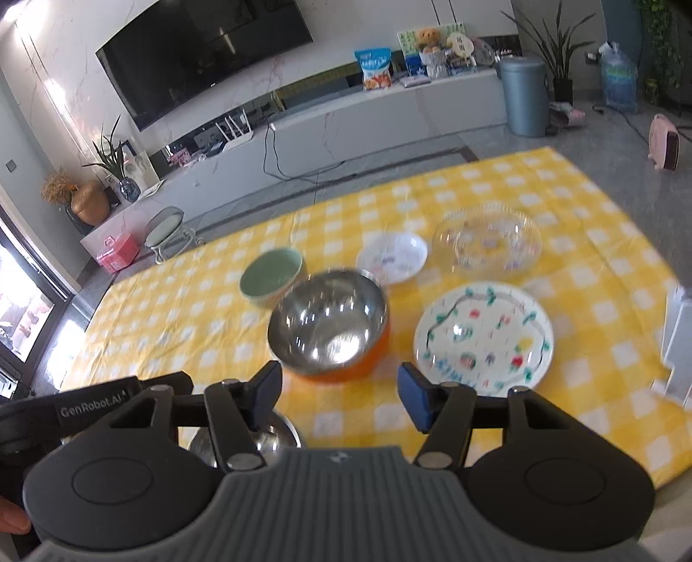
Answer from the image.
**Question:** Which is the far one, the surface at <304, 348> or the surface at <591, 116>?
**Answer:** The surface at <591, 116>

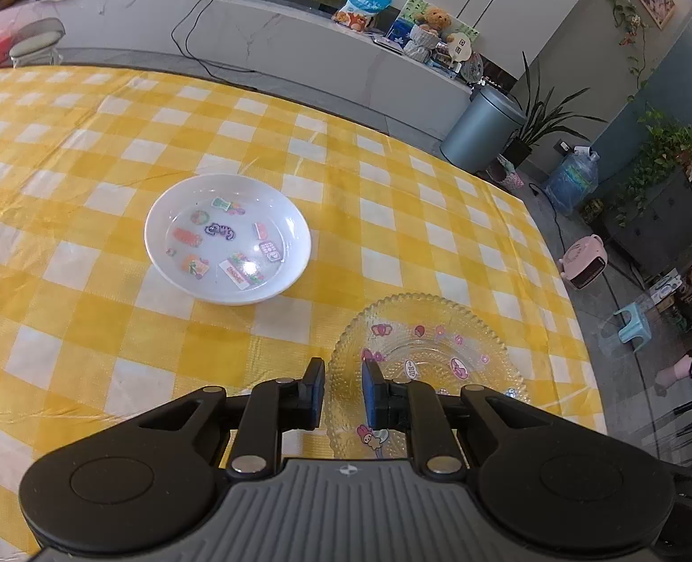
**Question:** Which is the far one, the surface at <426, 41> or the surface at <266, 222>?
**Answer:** The surface at <426, 41>

